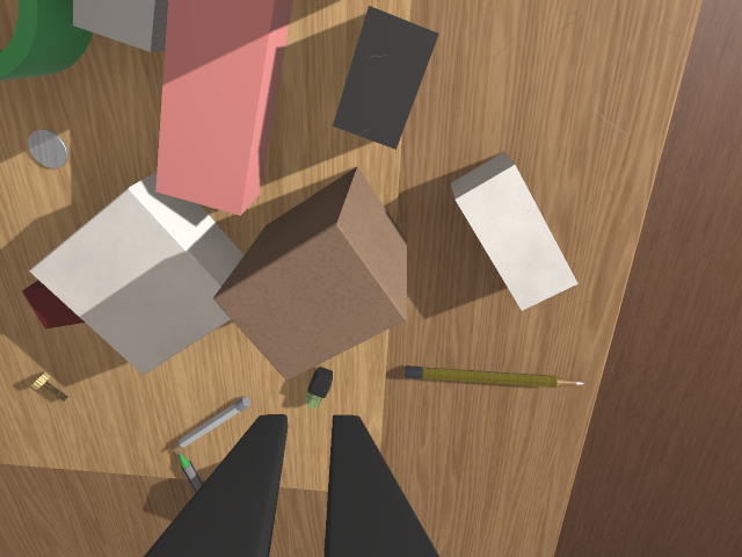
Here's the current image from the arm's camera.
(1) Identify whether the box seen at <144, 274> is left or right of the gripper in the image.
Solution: left
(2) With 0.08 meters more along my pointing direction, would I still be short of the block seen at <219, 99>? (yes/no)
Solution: yes
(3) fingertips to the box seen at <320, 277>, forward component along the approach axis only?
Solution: around 0.110 meters
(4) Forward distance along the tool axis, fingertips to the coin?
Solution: around 0.227 meters
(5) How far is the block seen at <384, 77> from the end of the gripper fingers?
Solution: around 0.176 meters
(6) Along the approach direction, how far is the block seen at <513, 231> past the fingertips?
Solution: around 0.170 meters
